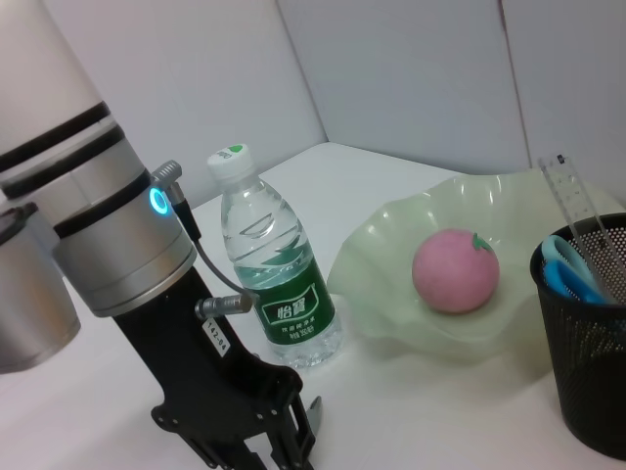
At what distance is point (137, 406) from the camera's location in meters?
0.49

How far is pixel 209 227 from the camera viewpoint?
783 mm

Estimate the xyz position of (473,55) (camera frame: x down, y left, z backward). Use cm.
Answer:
(-17.5, -14.8, -57.5)

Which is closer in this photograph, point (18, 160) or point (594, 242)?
point (18, 160)

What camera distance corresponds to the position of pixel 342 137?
877mm

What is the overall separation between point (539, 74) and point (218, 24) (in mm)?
463

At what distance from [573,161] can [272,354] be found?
318mm

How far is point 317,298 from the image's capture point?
1.435ft

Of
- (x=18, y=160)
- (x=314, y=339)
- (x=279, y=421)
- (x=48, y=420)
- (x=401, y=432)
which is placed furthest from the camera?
(x=48, y=420)

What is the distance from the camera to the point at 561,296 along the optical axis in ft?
0.92

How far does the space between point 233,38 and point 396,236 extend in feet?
1.49

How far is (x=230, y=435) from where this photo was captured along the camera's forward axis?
1.059ft

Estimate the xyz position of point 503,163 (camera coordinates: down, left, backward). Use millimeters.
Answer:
(-77, -190, -616)

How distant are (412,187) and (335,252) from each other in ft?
0.45

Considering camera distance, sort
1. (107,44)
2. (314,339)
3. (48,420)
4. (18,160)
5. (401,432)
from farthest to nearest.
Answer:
(107,44)
(48,420)
(314,339)
(401,432)
(18,160)

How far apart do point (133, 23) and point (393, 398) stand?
1.977 ft

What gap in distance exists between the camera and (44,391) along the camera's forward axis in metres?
0.56

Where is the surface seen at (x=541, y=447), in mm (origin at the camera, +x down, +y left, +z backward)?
(117, -123, -332)

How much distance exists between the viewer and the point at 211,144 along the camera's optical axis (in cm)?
85.7

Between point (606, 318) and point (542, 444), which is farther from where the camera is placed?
point (542, 444)

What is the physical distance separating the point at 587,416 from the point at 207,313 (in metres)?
0.20

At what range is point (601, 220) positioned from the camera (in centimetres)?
32.2

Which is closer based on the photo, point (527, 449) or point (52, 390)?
point (527, 449)
